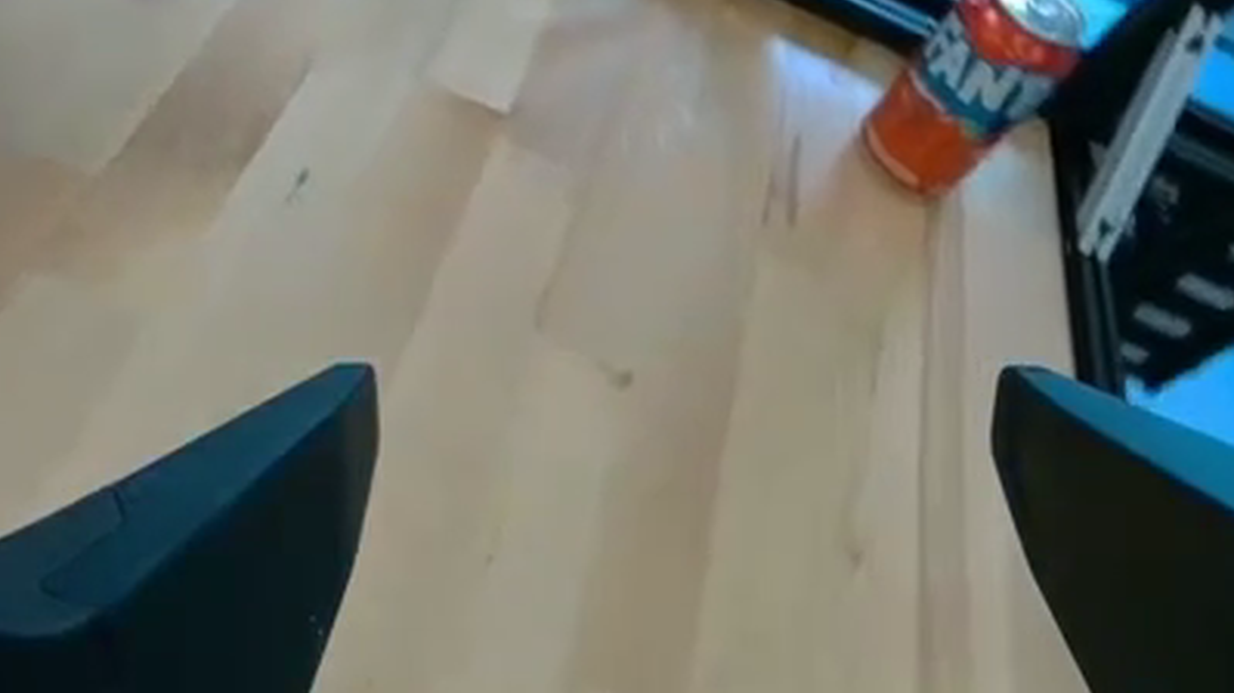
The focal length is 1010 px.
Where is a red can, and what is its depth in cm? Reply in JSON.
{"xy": [1003, 51], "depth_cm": 48.7}
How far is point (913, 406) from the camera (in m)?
0.478
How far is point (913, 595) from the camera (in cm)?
41.9
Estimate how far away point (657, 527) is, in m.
0.397
